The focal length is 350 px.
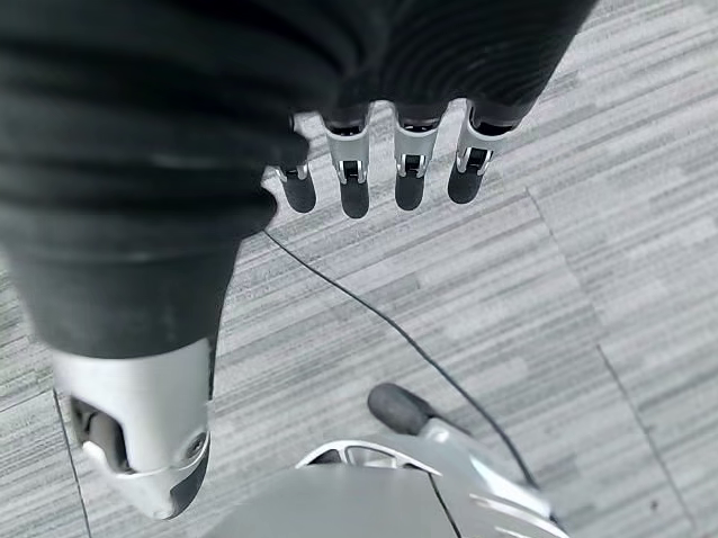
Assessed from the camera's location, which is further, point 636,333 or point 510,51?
point 636,333

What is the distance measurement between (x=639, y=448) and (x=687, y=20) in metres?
0.740

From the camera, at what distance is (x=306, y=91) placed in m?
0.062

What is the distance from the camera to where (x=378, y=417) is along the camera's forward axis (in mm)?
547

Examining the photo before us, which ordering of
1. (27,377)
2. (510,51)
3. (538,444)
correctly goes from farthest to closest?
(27,377), (538,444), (510,51)

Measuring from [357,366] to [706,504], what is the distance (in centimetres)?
52.6

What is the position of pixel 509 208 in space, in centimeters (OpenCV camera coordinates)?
(24.7, -9.9, 60.7)

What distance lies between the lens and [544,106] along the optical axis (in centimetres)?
64.5

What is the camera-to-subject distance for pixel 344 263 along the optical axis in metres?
0.608

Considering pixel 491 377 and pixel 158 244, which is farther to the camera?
pixel 491 377

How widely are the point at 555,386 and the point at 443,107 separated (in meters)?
0.546

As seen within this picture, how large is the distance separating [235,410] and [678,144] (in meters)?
0.846

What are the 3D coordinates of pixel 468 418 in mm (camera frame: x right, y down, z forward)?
(166, 227, 540)

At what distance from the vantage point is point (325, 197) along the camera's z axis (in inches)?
25.15

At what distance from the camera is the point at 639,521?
495 mm

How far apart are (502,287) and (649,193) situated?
0.921 feet

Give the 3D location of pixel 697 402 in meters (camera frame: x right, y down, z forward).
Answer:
(0.489, 0.194, 0.526)

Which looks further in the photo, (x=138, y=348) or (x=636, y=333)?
(x=636, y=333)

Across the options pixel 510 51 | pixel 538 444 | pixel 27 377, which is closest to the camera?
pixel 510 51

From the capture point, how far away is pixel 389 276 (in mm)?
597

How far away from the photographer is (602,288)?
56.8 centimetres

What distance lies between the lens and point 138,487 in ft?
0.322

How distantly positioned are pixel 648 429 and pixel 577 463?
0.113 meters
